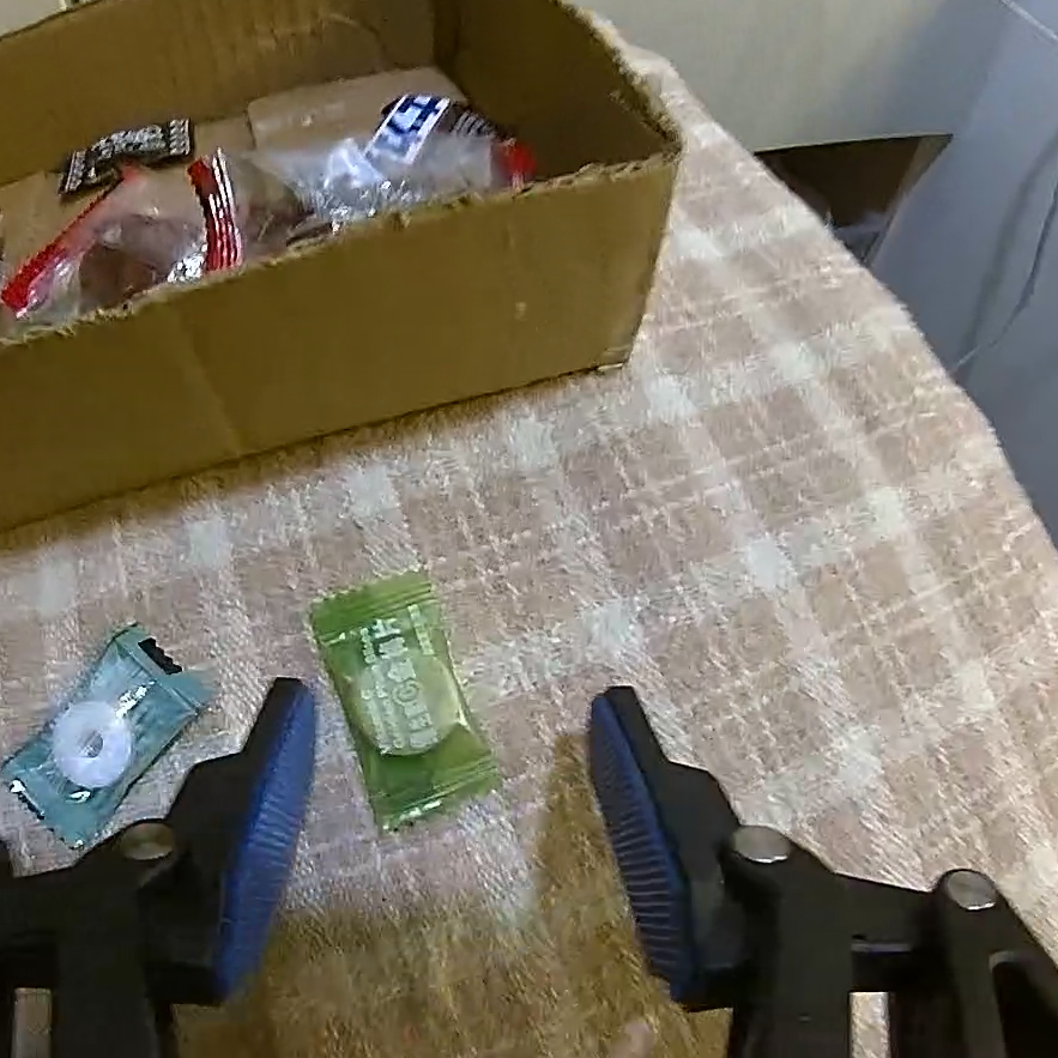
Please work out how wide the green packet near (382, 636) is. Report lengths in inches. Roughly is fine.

1

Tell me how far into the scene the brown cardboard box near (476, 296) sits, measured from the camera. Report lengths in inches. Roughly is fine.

5

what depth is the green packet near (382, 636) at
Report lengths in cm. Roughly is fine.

14

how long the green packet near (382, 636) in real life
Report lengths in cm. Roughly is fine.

5

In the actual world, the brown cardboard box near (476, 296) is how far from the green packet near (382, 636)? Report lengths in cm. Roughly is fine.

7

